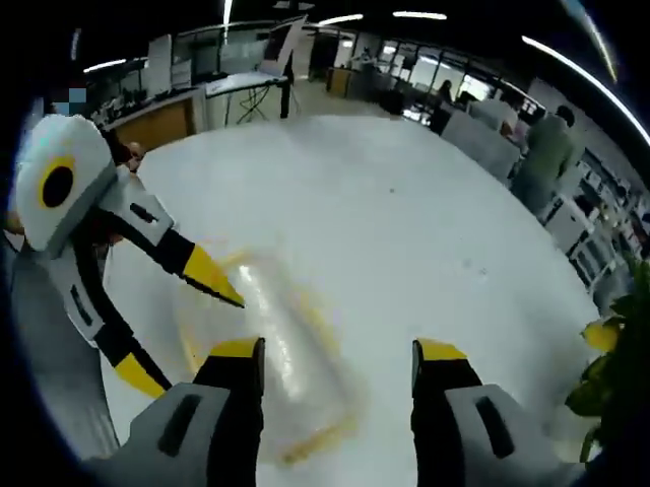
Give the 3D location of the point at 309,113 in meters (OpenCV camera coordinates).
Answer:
(-0.398, -2.155, 2.963)

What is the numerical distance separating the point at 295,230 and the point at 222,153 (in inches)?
13.07

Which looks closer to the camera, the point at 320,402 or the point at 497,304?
the point at 320,402

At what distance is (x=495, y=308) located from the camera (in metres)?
0.274

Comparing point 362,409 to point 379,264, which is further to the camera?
point 379,264

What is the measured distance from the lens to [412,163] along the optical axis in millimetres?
545

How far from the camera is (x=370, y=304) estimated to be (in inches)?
10.20

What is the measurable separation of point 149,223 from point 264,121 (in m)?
0.693

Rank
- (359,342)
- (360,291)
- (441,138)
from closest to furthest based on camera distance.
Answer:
(359,342) → (360,291) → (441,138)

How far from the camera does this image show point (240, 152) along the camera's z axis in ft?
1.506

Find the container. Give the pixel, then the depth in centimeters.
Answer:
(276, 350), 20.7 centimeters

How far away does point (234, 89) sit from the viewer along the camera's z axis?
48.2 cm

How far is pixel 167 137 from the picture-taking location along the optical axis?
4.210ft

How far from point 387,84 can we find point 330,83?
1.338 m

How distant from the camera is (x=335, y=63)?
3.952 meters

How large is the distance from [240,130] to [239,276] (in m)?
0.533

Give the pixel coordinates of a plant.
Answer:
[609, 345]

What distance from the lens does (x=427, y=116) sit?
3732mm

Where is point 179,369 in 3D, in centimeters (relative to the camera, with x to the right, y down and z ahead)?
(-17.3, 13.8, 16.5)
